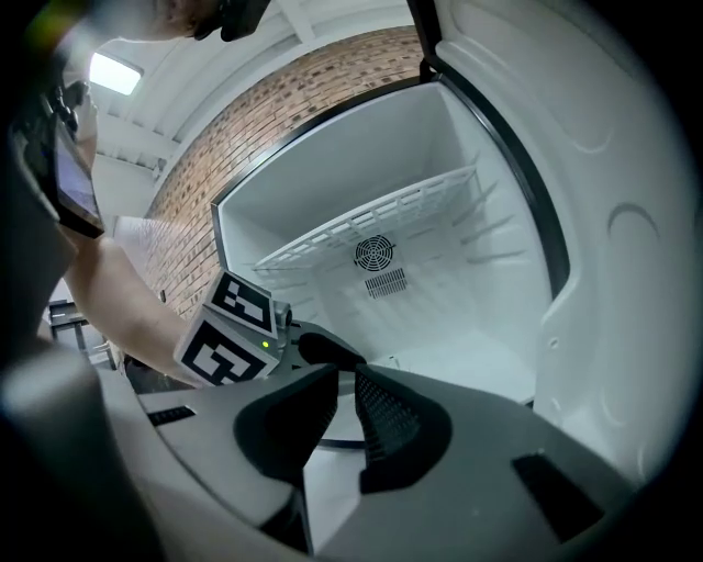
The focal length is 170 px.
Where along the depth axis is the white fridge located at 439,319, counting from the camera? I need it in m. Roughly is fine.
0.33 m
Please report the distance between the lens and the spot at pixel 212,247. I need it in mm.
701 mm
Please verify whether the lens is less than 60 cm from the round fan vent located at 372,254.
yes
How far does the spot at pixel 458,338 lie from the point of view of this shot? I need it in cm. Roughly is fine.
31 cm
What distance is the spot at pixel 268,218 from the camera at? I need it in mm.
308 mm
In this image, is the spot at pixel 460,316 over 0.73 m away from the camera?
no
